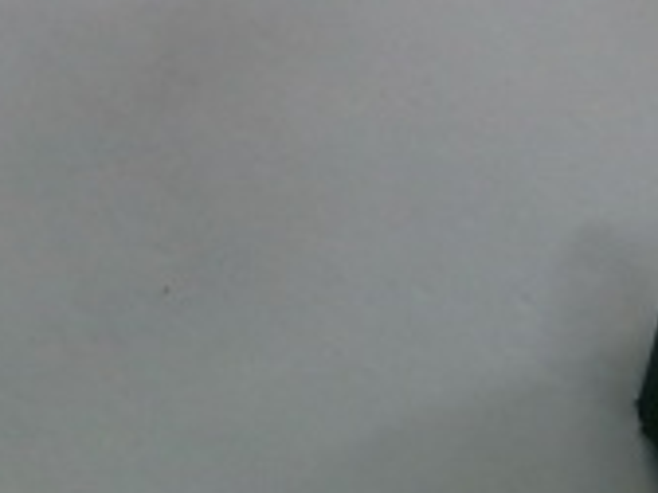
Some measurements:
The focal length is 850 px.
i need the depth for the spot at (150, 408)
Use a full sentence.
Looking through the camera, the spot at (150, 408) is about 9.8 cm away.

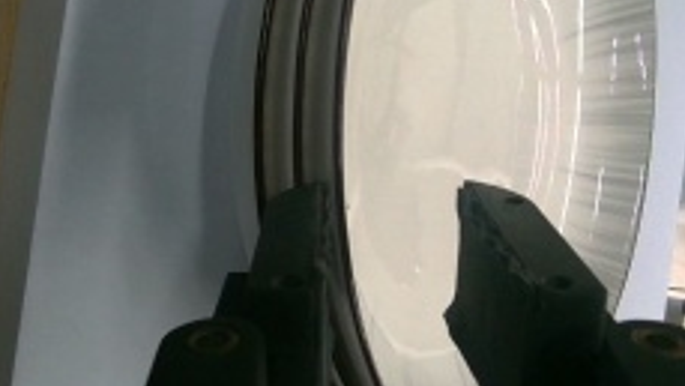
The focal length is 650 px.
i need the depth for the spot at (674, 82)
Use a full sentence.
Looking through the camera, the spot at (674, 82) is about 45.8 cm away.

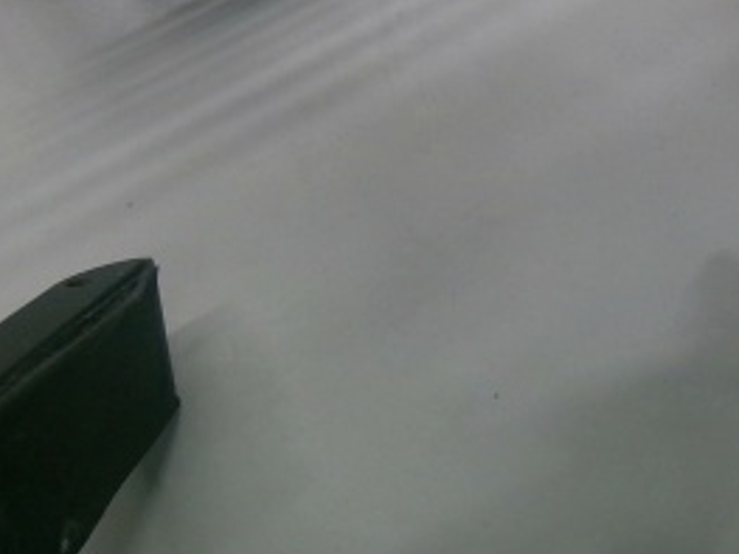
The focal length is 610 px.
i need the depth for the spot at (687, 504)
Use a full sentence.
Looking through the camera, the spot at (687, 504) is about 8.8 cm away.

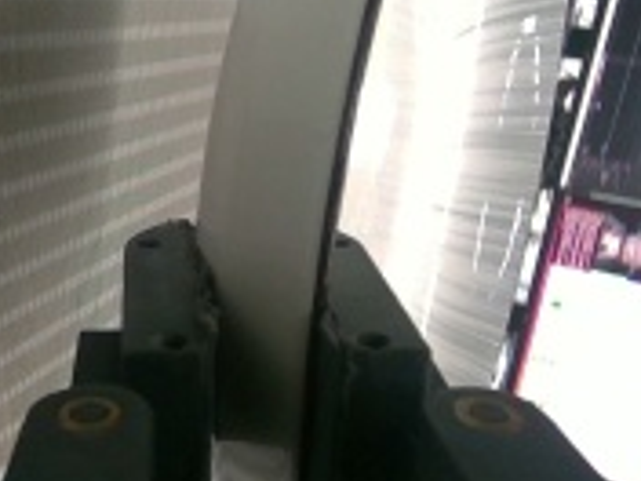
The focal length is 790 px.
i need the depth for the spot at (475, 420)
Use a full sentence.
Looking through the camera, the spot at (475, 420) is about 7.6 cm away.

